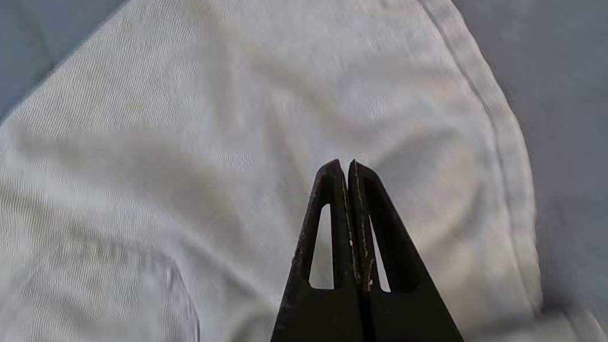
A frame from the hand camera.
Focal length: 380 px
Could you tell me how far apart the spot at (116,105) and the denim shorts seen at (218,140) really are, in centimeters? 5.8 centimeters
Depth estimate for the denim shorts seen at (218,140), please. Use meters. 0.204 meters
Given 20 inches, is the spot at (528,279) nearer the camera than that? yes
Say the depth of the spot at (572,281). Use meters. 0.233 meters
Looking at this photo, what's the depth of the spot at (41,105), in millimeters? 199 millimeters
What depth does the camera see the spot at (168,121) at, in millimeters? 205 millimeters
